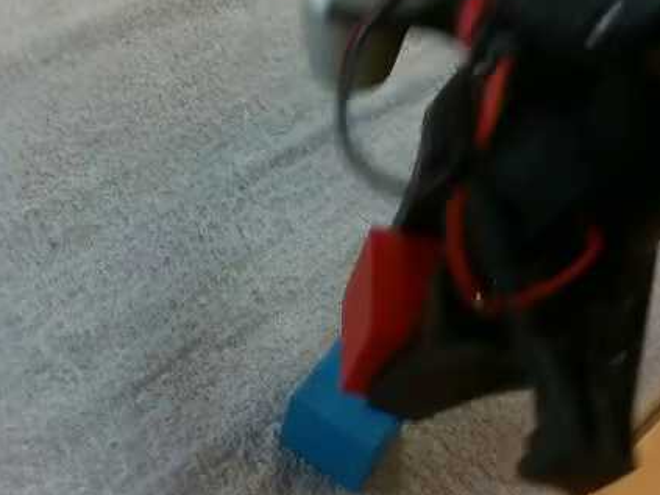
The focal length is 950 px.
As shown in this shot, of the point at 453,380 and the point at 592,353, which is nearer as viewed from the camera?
the point at 592,353

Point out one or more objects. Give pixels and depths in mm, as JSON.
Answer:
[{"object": "blue cube", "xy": [337, 427], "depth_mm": 362}, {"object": "red cube", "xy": [387, 303], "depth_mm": 283}]

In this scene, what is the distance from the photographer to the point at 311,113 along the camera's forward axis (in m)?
0.527

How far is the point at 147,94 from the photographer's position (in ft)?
1.689

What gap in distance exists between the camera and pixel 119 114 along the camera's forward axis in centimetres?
50.1

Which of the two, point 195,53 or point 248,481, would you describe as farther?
point 195,53

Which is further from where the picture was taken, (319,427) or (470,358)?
(319,427)

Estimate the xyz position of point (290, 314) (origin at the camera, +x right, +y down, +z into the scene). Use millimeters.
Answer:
(-18, 31, 443)

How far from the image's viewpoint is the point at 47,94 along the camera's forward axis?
1.647 feet

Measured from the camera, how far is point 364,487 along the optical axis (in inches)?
15.62

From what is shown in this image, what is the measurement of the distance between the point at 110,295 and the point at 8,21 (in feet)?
0.630

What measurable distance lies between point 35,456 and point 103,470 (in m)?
0.027

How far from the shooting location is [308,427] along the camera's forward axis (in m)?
0.377

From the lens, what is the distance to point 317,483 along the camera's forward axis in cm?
39.5

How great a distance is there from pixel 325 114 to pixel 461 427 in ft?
0.643

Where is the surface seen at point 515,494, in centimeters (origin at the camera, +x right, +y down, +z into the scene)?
(8.0, 10.7, 40.7)

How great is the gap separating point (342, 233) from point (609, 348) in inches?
10.42

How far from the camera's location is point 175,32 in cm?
54.8
